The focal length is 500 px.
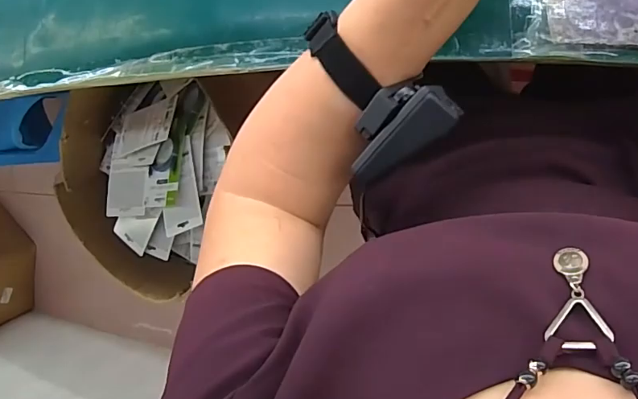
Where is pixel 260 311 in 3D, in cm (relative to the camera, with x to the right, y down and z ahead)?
(-3.3, 5.7, 25.3)

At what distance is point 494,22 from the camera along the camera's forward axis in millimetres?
325

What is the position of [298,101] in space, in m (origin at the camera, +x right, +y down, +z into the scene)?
(-0.014, -0.060, 0.305)

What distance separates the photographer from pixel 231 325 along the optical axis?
0.25 meters

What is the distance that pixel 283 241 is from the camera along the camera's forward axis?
0.32 m

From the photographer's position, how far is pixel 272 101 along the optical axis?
0.32m

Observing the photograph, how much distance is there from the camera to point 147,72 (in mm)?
452

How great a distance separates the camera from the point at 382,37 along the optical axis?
27.0 centimetres

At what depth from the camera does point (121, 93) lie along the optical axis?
1.02 meters

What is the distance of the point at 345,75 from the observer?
0.29 m

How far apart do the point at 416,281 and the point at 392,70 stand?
0.13 meters

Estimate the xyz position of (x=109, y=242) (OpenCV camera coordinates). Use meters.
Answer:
(-0.474, 0.097, 1.026)

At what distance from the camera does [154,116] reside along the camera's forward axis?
947mm
